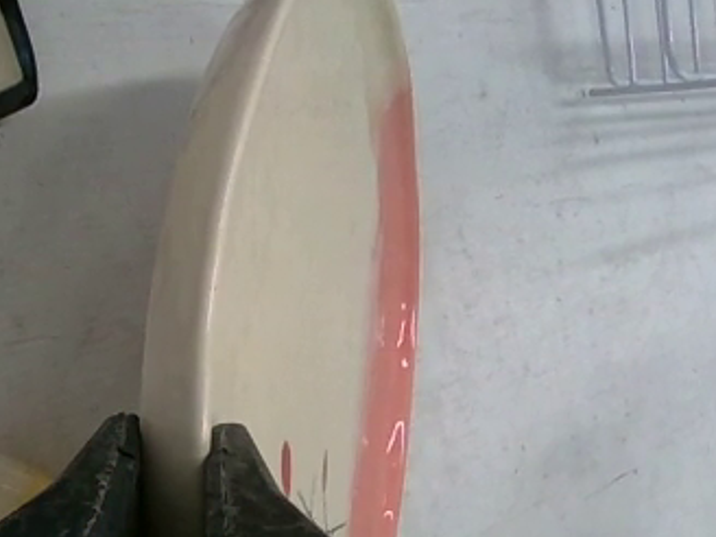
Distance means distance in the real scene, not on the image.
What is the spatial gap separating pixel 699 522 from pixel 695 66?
240mm

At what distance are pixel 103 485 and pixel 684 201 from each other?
432 mm

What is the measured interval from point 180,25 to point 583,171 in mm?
218

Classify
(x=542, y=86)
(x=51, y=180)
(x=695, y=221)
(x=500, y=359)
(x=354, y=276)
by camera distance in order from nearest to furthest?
(x=51, y=180), (x=354, y=276), (x=500, y=359), (x=542, y=86), (x=695, y=221)

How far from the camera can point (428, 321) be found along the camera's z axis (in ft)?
1.138

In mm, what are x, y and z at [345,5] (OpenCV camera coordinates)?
(-4, -72, 247)

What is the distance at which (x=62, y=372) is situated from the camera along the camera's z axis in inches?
9.49

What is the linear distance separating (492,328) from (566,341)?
0.051 metres

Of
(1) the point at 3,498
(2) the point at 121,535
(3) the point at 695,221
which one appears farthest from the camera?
(3) the point at 695,221

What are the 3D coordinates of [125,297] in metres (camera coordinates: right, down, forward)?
(-0.071, 0.009, 0.258)

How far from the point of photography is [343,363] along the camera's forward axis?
0.258 meters

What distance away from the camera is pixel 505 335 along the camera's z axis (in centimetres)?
37.7

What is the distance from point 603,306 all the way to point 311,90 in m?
0.238

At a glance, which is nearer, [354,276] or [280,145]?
[280,145]

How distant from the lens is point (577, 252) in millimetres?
416

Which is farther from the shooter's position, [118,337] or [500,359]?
[500,359]

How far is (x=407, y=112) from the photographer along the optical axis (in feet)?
0.942

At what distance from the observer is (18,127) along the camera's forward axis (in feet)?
0.786

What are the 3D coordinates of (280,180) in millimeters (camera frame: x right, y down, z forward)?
(-20, -22, 221)

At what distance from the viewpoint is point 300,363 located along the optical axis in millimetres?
220

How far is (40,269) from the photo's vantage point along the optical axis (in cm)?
24.0

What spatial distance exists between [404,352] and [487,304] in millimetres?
82

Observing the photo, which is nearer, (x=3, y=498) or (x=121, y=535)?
(x=121, y=535)
